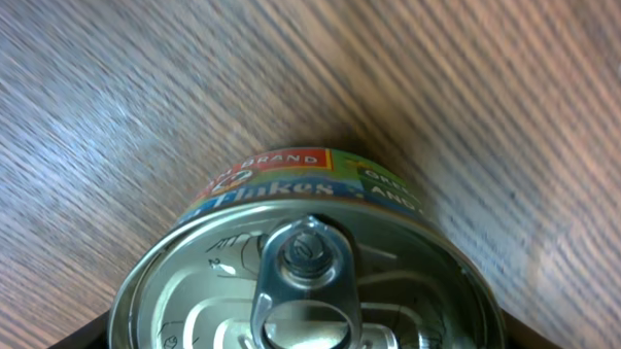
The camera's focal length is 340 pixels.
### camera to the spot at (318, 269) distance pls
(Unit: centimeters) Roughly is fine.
6 centimeters

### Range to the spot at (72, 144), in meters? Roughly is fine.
0.08 meters

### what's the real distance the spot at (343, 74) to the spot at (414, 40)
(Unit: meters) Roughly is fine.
0.02 meters

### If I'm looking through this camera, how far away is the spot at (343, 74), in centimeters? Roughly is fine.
8 centimeters

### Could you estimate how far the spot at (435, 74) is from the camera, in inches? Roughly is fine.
3 inches

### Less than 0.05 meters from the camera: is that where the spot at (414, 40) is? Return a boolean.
False

